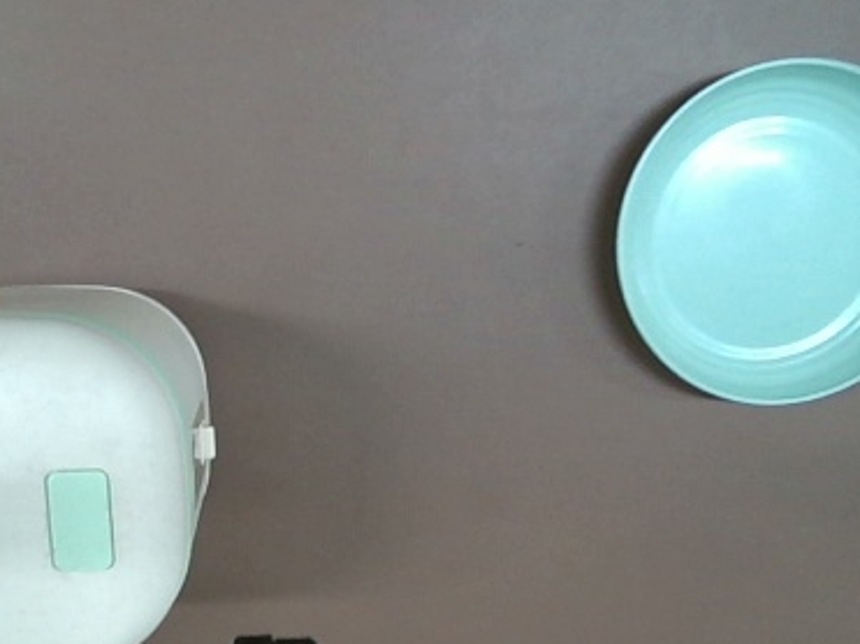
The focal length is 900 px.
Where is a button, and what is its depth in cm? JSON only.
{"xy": [77, 517], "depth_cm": 36.4}
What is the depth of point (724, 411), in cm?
55.2
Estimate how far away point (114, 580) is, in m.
0.372
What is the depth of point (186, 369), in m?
0.449
